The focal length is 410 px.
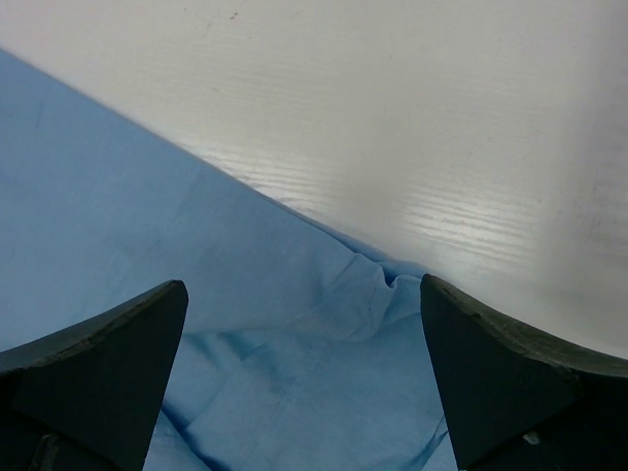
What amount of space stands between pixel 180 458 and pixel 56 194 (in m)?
0.199

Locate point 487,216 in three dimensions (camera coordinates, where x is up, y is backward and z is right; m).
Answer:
(0.011, -0.244, 0.105)

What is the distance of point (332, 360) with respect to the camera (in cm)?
25.5

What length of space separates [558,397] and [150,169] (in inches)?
10.50

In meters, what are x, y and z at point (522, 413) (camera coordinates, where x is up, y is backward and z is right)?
(-0.033, -0.075, 0.039)

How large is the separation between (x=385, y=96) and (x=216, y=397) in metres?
0.221

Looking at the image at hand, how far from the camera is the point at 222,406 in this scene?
0.264 metres

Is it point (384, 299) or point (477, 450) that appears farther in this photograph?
point (384, 299)

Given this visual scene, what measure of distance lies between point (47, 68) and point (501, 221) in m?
0.333

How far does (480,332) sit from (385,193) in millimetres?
168

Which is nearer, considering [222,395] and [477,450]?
[477,450]

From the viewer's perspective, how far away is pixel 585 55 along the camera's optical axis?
0.233 meters

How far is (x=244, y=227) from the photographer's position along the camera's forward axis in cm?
26.0

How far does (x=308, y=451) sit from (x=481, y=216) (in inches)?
7.13

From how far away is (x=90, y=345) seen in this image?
0.087 metres

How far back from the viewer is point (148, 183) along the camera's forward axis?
0.273 meters

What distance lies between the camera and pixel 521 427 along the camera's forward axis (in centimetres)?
7.6

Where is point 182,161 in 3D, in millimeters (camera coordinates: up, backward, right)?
(49, -271, -87)

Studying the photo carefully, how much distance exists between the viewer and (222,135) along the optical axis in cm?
27.3

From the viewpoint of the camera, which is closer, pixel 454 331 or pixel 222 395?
pixel 454 331

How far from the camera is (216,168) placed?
0.269m
